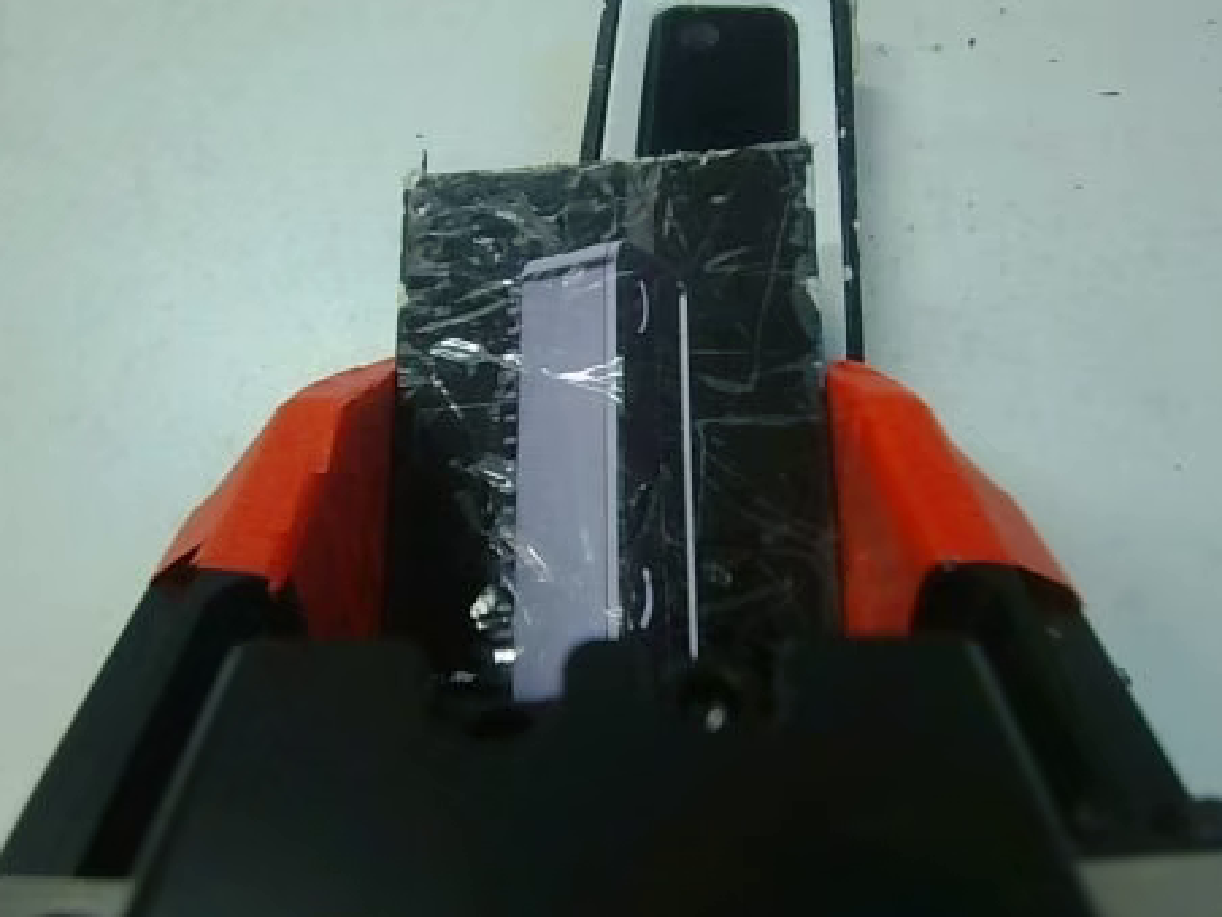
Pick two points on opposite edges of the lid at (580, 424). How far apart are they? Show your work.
Actual size ≈ 5.9 cm
Opposite edges: (396, 437), (825, 408)
Apparent size = √((825 - 396)² + (437 - 408)²) = 430 px
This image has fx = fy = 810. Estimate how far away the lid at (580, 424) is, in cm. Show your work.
Depth = focal length × actual size / apparent size = 810 × 5.9 / 430 = 11.1 cm
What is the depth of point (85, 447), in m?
0.157
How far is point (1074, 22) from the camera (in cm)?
18.6
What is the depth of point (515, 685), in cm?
10.0
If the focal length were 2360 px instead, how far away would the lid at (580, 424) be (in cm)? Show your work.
Depth = focal length × actual size / apparent size = 2360 × 5.9 / 430 = 32.4 cm
